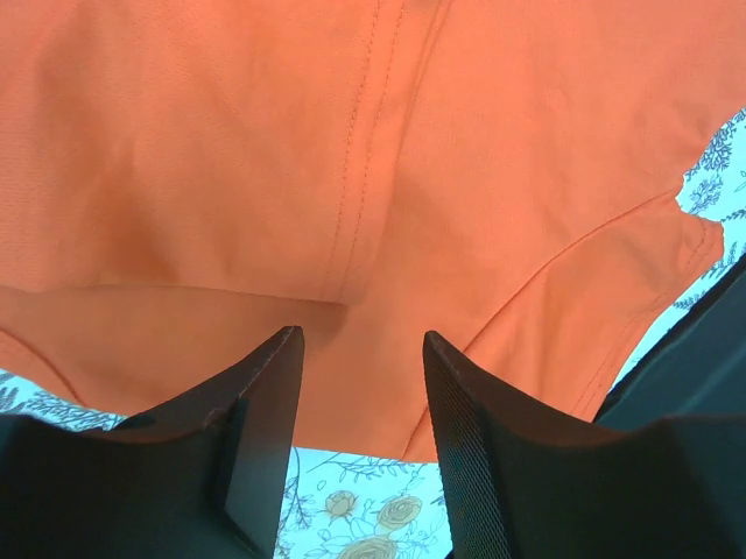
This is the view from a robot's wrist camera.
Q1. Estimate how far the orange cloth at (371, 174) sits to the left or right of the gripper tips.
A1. 4 millimeters to the right or so.

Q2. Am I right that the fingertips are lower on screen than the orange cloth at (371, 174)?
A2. Yes.

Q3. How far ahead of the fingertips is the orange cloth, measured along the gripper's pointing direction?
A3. That'd be 58 millimeters.

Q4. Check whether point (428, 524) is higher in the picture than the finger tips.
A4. No.

